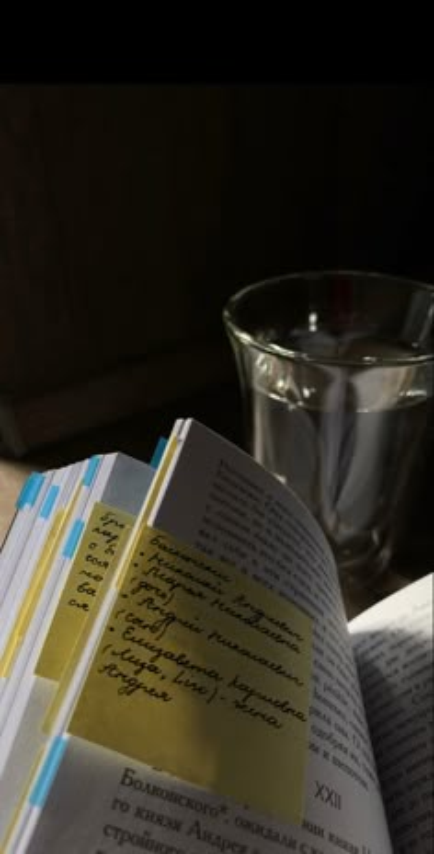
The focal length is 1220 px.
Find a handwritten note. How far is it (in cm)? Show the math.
Location: (203, 680)
Edge pixels: (133, 554), (295, 819)
Apparent size = √((295 − 133)² + (819 − 554)²) = 311 px
Actual size ≈ 9.8 cm
Depth = focal length × actual size ÷ apparent size = 1220 × 9.8 ÷ 311 = 38.4 cm
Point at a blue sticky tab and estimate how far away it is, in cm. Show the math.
Location: (48, 772)
Edge pixels: (34, 805), (61, 737)
Apparent size = √((61 − 34)² + (805 − 737)²) = 73 px
Actual size ≈ 2.0 cm
Depth = focal length × actual size ÷ apparent size = 1220 × 2.0 ÷ 73 = 33.4 cm
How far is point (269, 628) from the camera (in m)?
0.42
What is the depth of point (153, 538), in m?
0.40
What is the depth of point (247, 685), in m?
0.40
